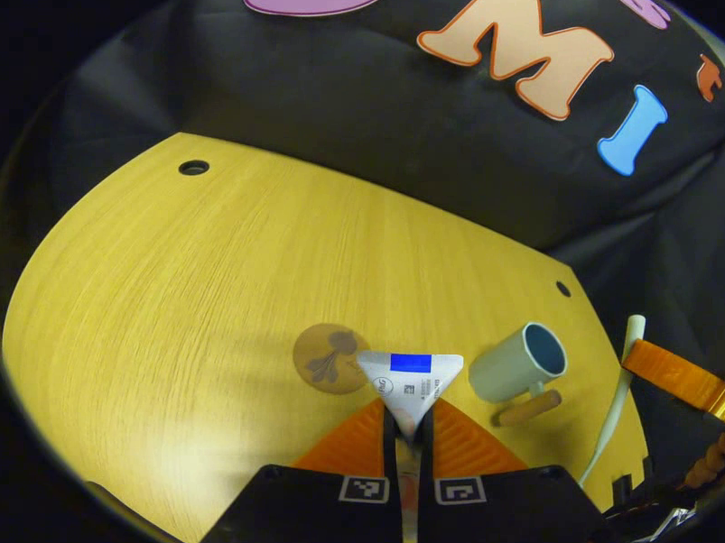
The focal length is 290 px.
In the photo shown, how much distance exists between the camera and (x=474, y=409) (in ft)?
0.943

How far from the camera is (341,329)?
1.031 ft

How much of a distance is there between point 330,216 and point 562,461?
552mm

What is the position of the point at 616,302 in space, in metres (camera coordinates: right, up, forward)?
(0.800, -0.109, 0.655)

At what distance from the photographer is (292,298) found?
32.5 cm

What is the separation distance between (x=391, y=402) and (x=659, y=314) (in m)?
0.883

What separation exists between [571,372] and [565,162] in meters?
0.500

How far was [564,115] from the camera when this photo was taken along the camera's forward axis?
39.2cm

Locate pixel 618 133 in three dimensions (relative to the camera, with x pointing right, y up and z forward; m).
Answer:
(0.545, 0.370, 0.381)

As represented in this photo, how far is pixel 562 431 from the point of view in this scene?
11.10 inches

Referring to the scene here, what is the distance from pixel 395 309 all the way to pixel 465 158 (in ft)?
1.246

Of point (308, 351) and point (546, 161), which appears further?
point (546, 161)

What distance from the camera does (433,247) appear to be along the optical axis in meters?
0.506

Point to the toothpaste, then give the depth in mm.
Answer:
[409,381], 120 mm

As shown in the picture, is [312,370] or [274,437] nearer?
[274,437]

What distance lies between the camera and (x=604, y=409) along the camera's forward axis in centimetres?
33.0

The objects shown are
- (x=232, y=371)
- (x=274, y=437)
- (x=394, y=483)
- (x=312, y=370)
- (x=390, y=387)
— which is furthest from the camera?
(x=312, y=370)

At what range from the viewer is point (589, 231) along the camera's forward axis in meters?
0.604
